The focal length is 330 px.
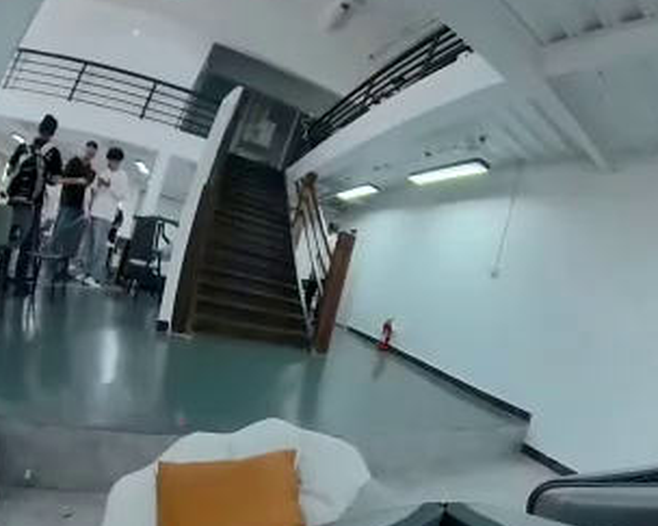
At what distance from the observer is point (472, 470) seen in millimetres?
1780

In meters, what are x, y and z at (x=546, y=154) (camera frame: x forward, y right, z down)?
(2.795, 2.036, -1.196)

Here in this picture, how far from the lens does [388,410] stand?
79.07 inches

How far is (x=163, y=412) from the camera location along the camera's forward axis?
55.89 inches

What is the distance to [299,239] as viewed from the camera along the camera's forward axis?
5.24 m

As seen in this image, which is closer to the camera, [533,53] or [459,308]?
[533,53]

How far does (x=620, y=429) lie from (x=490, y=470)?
3.459 ft

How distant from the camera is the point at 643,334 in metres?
1.57

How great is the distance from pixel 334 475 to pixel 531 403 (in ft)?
7.49

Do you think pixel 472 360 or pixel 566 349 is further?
pixel 472 360

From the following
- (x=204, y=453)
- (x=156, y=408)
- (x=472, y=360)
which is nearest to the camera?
(x=204, y=453)

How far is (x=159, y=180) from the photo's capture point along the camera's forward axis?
6196mm

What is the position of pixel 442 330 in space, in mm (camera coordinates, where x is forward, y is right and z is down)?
(3523, 1274, 745)

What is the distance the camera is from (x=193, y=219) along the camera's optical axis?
2953 millimetres

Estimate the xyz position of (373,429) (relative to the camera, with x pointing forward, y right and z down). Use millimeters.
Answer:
(1650, 208, 914)

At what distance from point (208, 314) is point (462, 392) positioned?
2599 mm

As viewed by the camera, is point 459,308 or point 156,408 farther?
point 459,308

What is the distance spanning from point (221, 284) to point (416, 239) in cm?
251.8

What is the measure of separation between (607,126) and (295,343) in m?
3.46

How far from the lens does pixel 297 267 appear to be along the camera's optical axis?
4566mm

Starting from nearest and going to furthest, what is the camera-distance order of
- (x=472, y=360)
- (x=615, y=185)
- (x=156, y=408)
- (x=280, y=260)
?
(x=156, y=408)
(x=615, y=185)
(x=472, y=360)
(x=280, y=260)

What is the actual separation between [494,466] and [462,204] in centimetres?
301.7

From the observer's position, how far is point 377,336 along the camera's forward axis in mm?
4675
